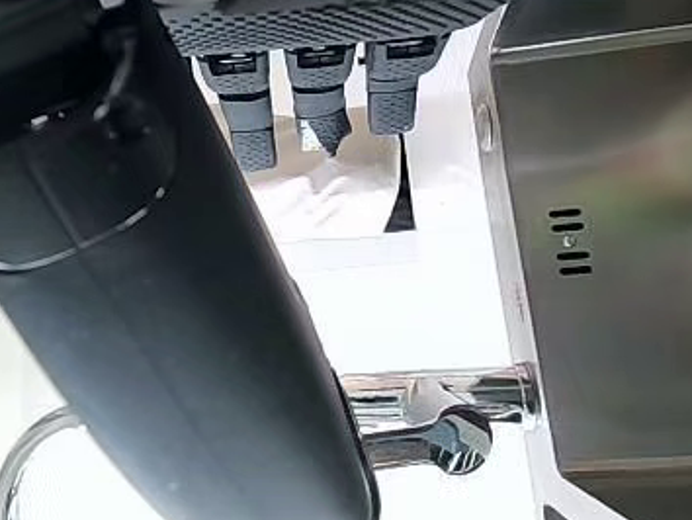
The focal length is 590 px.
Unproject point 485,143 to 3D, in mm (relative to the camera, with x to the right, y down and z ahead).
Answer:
(105, -90, 467)

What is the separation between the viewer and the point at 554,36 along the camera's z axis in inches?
16.65

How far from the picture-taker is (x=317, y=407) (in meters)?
0.08

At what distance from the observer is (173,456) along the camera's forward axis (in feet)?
0.23

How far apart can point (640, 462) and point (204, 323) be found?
0.39 metres

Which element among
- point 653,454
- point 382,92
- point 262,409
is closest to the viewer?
point 262,409

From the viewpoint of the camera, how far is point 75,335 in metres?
0.06

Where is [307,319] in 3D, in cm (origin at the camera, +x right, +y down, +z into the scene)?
(-0.5, 0.7, 7.4)

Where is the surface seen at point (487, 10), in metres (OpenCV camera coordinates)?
(0.017, -0.030, 0.073)

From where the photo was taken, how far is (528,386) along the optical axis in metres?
0.43

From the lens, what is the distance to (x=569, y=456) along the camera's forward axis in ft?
1.29

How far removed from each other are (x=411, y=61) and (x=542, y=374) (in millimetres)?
310

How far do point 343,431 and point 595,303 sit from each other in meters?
0.36

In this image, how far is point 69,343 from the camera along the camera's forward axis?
5.9cm

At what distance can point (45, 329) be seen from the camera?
0.06 metres

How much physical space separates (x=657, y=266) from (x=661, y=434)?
100 millimetres

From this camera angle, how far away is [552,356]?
0.40m

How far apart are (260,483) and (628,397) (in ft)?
1.21

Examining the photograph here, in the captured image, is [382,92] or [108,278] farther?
[382,92]

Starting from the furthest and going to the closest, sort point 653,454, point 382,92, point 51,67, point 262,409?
point 653,454
point 382,92
point 262,409
point 51,67

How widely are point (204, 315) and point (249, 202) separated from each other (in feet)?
0.04

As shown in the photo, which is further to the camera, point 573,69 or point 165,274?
point 573,69

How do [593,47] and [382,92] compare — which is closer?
[382,92]
